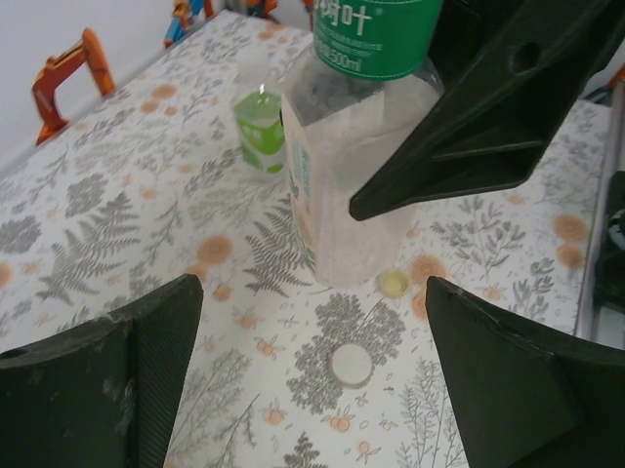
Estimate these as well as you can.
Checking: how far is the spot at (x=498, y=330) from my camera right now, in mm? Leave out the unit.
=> 93
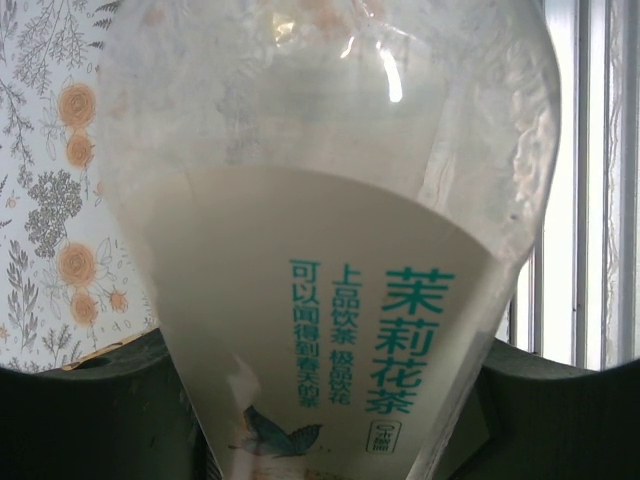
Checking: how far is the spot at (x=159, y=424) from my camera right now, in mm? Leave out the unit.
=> 78
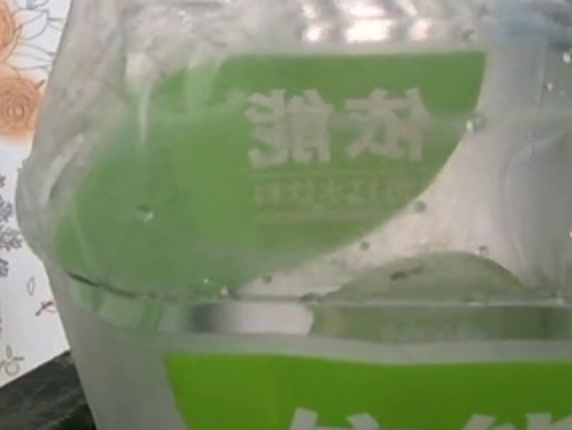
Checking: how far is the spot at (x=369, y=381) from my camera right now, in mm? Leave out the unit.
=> 62
